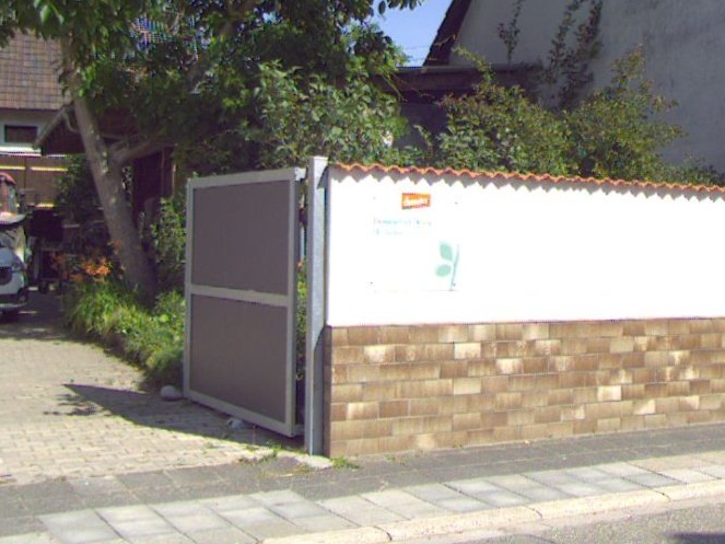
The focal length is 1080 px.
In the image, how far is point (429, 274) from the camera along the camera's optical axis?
7.70 metres

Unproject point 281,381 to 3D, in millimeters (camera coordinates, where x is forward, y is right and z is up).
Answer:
(7633, -568, -739)

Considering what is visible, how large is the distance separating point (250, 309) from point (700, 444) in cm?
345

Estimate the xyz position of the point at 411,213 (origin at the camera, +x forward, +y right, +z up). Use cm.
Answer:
(760, 35, 39)

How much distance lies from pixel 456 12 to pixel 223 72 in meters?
6.35

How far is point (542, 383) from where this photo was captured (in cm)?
816

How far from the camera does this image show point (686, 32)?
13609 millimetres

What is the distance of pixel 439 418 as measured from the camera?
770 cm

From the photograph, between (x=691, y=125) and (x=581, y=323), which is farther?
(x=691, y=125)

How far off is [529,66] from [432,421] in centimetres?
936

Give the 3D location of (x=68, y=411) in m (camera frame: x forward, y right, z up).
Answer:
(8.33, -2.25, -1.02)

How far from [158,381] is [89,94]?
6.89 m

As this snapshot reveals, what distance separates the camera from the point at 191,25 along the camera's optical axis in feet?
54.2

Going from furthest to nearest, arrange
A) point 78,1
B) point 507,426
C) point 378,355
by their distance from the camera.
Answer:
point 78,1 > point 507,426 > point 378,355

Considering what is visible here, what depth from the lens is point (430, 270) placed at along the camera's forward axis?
7.72 m

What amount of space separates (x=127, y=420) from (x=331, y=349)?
5.88ft

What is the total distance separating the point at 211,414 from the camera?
8.38 meters

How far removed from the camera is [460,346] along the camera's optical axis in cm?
780

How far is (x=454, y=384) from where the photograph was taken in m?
7.73

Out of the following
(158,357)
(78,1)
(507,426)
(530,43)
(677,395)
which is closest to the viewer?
(507,426)

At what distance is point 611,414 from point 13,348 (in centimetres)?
708

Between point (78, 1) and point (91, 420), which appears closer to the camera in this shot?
point (91, 420)

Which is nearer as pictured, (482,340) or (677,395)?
(482,340)
